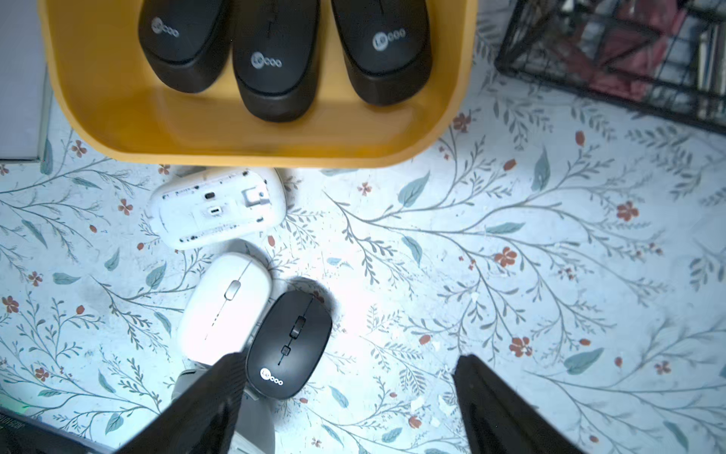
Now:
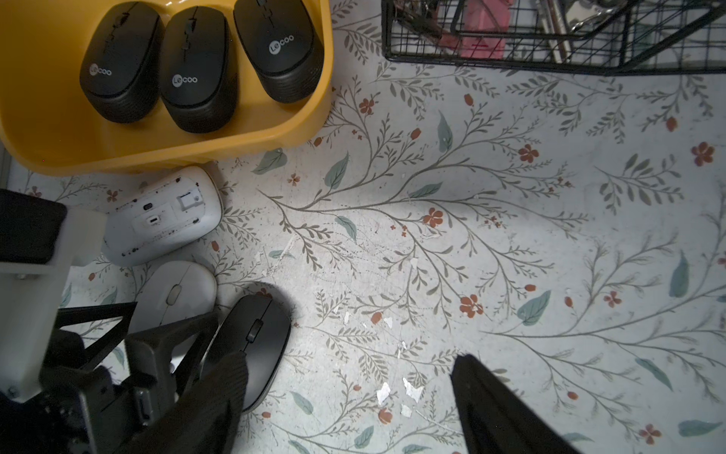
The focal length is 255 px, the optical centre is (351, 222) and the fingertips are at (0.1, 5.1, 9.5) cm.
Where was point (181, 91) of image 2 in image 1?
[260, 74]
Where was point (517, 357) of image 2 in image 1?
[552, 399]
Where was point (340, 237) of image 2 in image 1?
[403, 258]
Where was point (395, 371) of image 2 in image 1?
[432, 388]
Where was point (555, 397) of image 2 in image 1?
[577, 437]
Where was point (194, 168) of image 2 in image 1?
[263, 163]
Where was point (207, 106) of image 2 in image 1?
[288, 97]
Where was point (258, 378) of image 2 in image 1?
[300, 369]
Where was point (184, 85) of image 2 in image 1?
[265, 68]
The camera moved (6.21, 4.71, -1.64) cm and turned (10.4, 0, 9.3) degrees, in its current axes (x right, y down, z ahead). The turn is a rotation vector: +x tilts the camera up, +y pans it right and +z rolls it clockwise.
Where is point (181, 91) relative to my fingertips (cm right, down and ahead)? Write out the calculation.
Same point in image 1: (260, 74)
Lens distortion: small
With the camera's turn undone = (260, 74) rotated by (-10.4, 0, -9.3) degrees = (250, 145)
Parallax in x = 250 − 181 = 69 px
Pixels from centre = 250 − 351 = -101 px
Depth = (focal length × move right − pixels from centre × move ahead) / parallax = (255 × 6.21 − (-101) × (-1.64)) / 69 = (1583.55 − 165.64) / 69 = 1417.91 / 69 = 20.5 cm
Right of the camera ≈ -13.7 cm
Down from the camera ≈ -9.8 cm
Offset = (right, down, depth) − fingertips = (-13.7, -9.8, 20.5) − (0.1, 5.1, 9.5) = (-13.8, -14.9, 11.0) cm
If I closed now, would that point be between the fingertips? no
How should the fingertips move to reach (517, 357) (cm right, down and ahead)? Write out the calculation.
Same point in image 1: (552, 399)
Lens distortion: small
With the camera's turn undone = (552, 399) rotated by (-10.4, 0, -9.3) degrees = (616, 435)
Parallax in x = 616 − 517 = 99 px
Pixels from centre = 616 − 351 = 265 px
Depth = (focal length × move right − pixels from centre × move ahead) / parallax = (255 × 6.21 − 265 × (-1.64)) / 99 = (1583.55 − (-434.6)) / 99 = 2018.15 / 99 = 20.4 cm
Right of the camera ≈ 13.4 cm
Down from the camera ≈ 10.1 cm
Offset = (right, down, depth) − fingertips = (13.4, 10.1, 20.4) − (0.1, 5.1, 9.5) = (13.3, 5.0, 10.9) cm
If I closed now, would that point be between the fingertips? no
